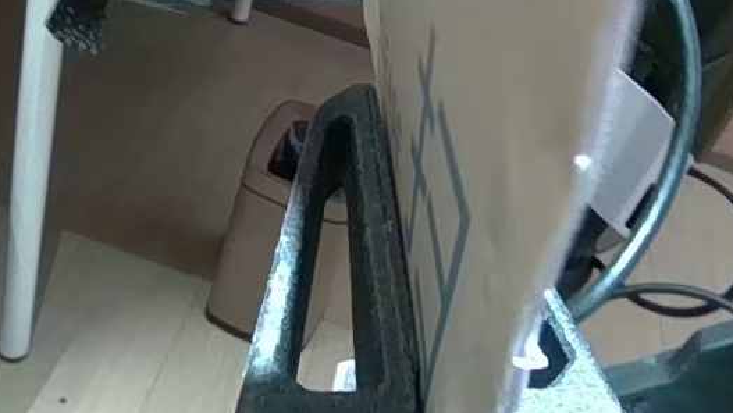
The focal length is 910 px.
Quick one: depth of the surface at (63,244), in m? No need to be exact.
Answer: 1.35 meters
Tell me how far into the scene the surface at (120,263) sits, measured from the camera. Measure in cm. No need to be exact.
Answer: 136 centimeters
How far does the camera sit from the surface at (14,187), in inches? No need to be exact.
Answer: 39 inches
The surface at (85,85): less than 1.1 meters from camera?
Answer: Nope
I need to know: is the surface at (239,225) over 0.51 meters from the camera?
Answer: Yep
